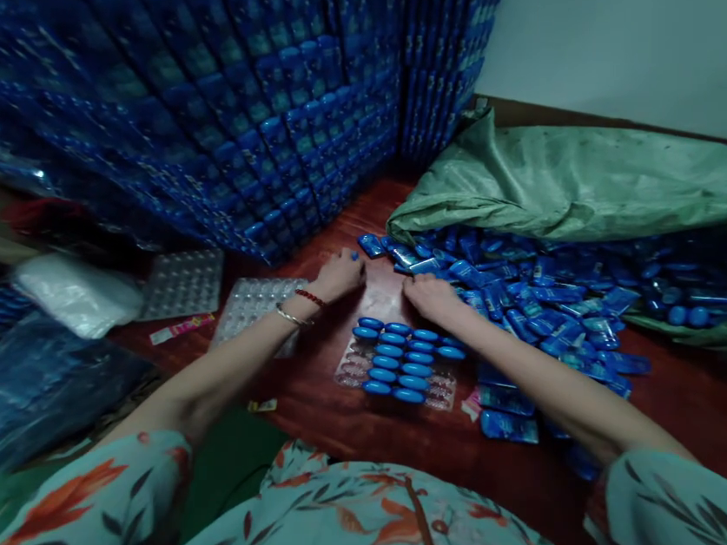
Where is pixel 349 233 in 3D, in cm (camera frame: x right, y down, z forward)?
(-2.8, -10.9, 57.6)

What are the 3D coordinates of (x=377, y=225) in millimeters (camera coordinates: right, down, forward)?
(32, -137, 587)

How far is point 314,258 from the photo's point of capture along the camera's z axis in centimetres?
55.1

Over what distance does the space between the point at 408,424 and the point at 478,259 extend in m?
0.349

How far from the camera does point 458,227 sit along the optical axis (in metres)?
0.507

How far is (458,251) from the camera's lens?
48.3 cm

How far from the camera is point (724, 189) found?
358mm

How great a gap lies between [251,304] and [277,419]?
0.723 ft

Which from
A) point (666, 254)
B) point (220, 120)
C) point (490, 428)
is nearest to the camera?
point (220, 120)

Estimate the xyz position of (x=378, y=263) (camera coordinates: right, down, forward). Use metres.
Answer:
(0.031, -0.024, 0.540)

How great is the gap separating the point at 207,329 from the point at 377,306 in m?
0.285

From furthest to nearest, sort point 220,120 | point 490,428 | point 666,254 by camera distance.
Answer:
1. point 666,254
2. point 490,428
3. point 220,120

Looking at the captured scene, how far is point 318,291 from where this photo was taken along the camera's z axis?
1.300 ft

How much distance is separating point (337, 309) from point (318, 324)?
0.150 feet

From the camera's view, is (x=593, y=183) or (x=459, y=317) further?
(x=593, y=183)

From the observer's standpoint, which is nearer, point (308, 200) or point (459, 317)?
point (459, 317)

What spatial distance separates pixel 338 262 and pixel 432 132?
466 millimetres

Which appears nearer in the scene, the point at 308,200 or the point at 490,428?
the point at 490,428

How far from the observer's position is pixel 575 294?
42.2 centimetres

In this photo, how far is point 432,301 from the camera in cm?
38.9

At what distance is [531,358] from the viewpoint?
0.292 metres

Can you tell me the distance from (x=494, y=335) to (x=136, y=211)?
63.3 centimetres

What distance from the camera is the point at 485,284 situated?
0.457 m
